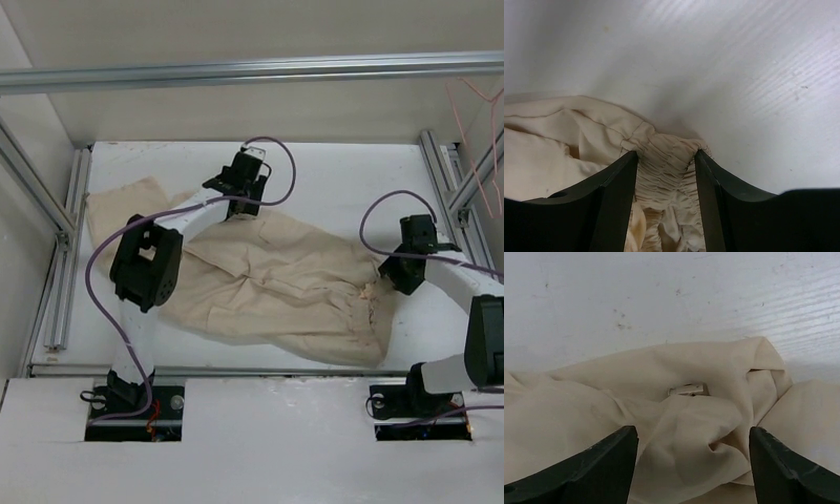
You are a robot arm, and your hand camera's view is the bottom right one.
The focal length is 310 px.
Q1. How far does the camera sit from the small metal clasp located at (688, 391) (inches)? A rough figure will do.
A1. Maybe 7 in.

